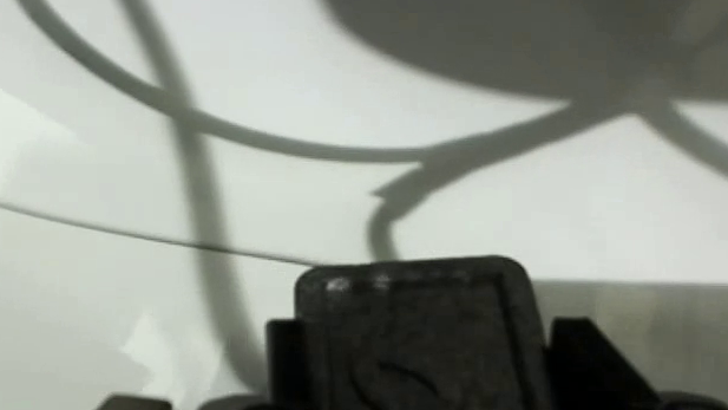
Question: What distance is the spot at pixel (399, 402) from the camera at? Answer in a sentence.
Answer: As far as I can tell, the spot at pixel (399, 402) is 15.7 cm from the camera.

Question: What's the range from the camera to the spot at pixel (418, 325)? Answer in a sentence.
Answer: The spot at pixel (418, 325) appears at a camera distance of 16.9 cm.

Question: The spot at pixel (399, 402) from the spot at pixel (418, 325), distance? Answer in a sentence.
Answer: A straight line from the spot at pixel (399, 402) to the spot at pixel (418, 325) would be 1.8 cm long.

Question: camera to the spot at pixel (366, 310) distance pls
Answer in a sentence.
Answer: The distance between the camera and the spot at pixel (366, 310) comes out to 17.0 cm.

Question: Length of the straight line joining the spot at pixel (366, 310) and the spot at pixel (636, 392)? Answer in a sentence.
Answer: The Euclidean distance from the spot at pixel (366, 310) to the spot at pixel (636, 392) measures 5.4 cm.

